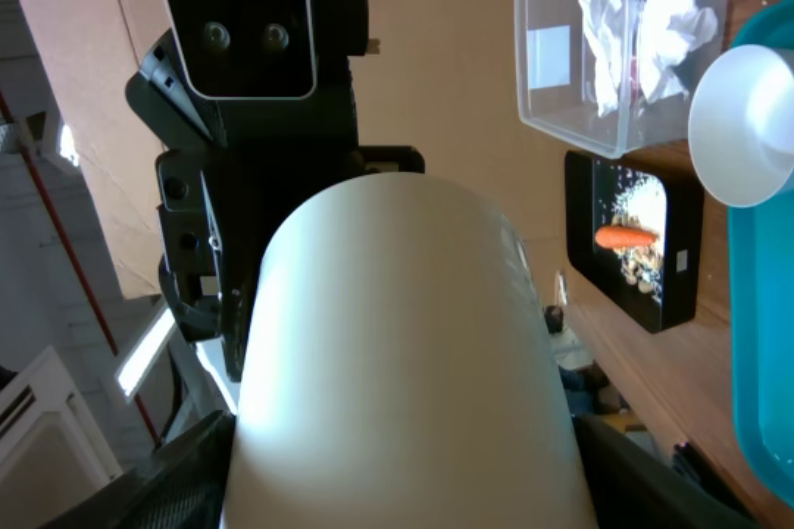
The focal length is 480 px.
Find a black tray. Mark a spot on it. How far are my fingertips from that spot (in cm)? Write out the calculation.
Where the fingertips would meet: pixel (401, 437), depth ≈ 9.5 cm
Black tray: pixel (593, 174), depth ≈ 70.4 cm
Forward = object depth - fingertip depth = 70.4 - 9.5 = 60.9 cm
Right of the fingertips ≈ 28.3 cm
Down from the fingertips ≈ -16.5 cm
Straight-line distance = √(forward² + right² + down²) = √(60.9² + 28.3² + (-16.5)²) = 69.2 cm
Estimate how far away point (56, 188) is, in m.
2.71
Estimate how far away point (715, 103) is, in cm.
39.8
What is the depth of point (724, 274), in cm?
47.3
